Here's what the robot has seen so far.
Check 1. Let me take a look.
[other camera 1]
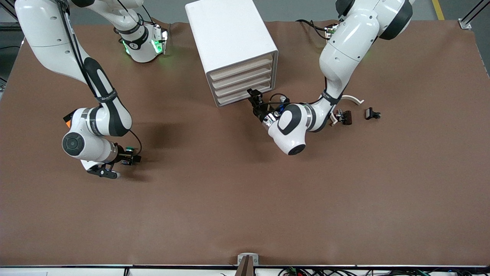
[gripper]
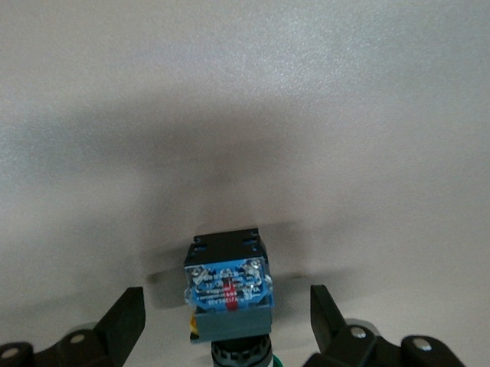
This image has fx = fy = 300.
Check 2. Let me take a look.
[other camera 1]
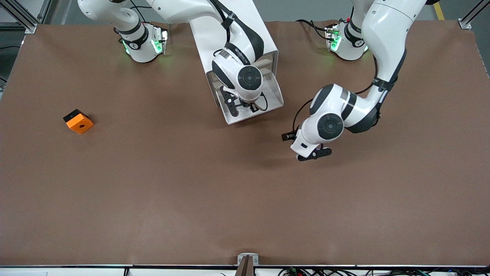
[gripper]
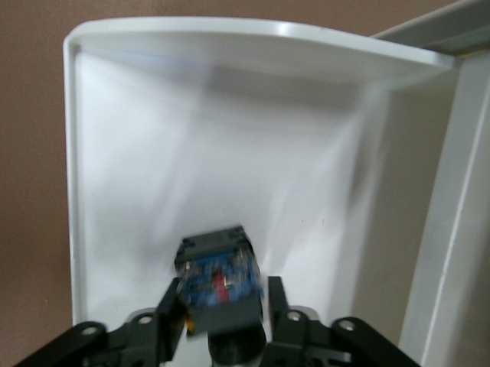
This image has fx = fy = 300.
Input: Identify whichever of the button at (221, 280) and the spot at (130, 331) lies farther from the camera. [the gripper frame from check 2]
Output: Farther: the button at (221, 280)
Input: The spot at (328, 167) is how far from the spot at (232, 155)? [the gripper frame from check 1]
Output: I'd say 4.6 centimeters.
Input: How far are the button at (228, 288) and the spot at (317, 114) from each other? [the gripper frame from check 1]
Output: My estimate is 8.5 centimeters.
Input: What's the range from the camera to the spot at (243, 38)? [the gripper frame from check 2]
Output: Around 11.1 centimeters.
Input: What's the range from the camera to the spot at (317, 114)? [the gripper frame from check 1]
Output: 13.4 centimeters from the camera.
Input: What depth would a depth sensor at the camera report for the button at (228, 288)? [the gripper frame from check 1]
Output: Roughly 12.4 centimeters from the viewpoint.
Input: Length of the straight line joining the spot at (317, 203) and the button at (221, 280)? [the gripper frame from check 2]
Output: About 9.0 centimeters, straight-line.
